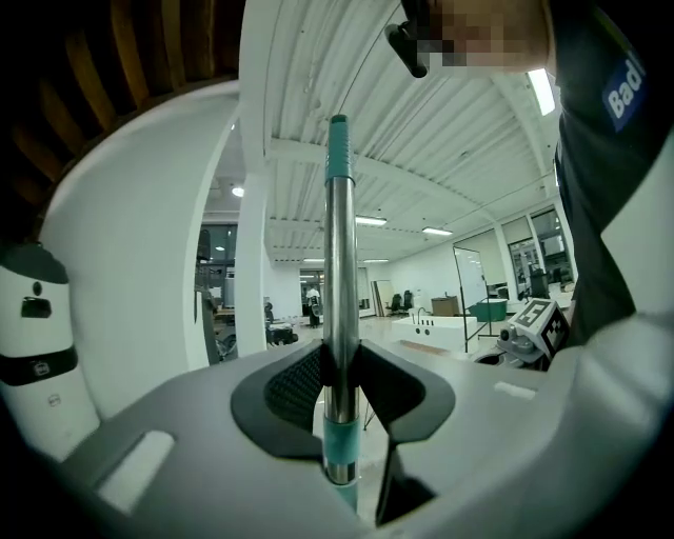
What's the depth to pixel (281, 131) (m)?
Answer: approximately 1.32m
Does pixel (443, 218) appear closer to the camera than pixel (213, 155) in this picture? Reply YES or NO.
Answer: NO
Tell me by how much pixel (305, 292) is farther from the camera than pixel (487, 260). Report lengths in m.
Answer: approximately 2.43m
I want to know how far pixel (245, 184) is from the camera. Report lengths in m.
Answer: approximately 1.51m
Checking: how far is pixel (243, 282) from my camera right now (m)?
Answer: approximately 1.32m
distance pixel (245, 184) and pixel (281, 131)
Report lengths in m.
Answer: approximately 0.70m
